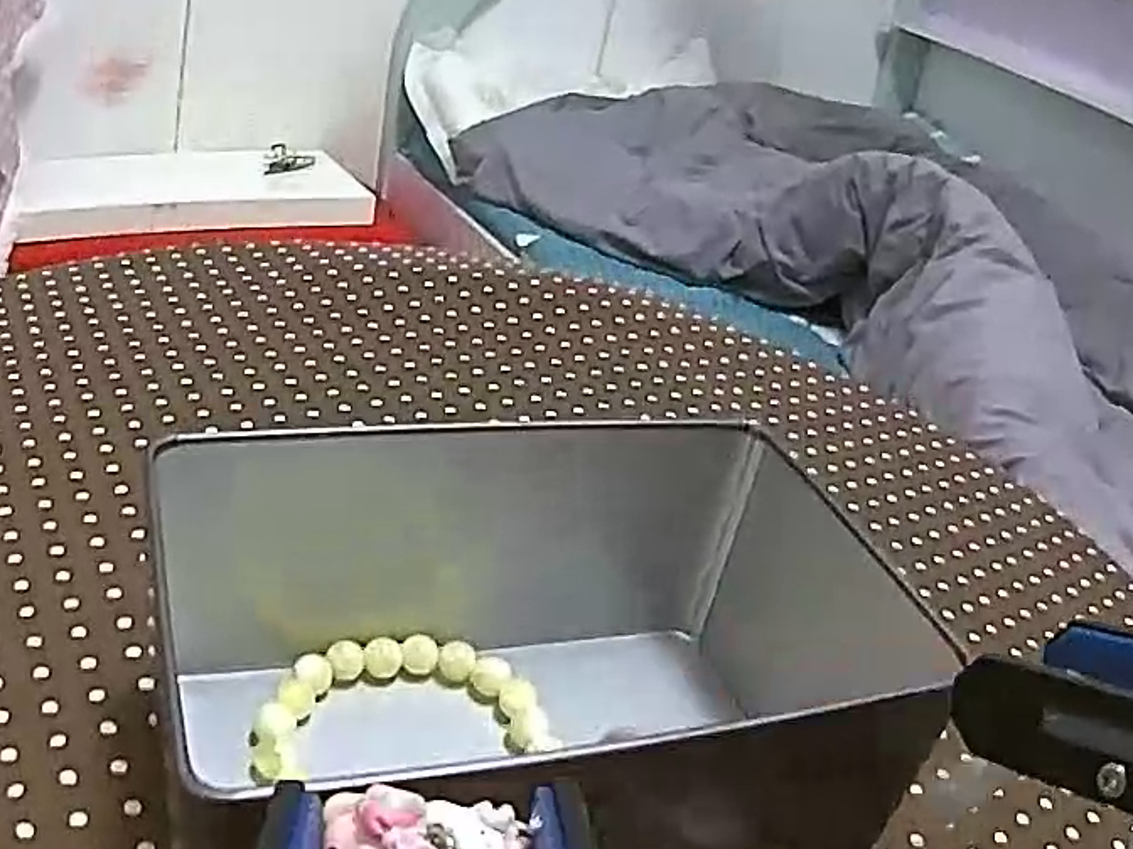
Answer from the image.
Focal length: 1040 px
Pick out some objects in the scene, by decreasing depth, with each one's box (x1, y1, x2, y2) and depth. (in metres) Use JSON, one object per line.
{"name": "white pillow", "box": [405, 37, 718, 175], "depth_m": 1.618}
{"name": "pale yellow bead bracelet", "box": [250, 633, 561, 782], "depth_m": 0.242}

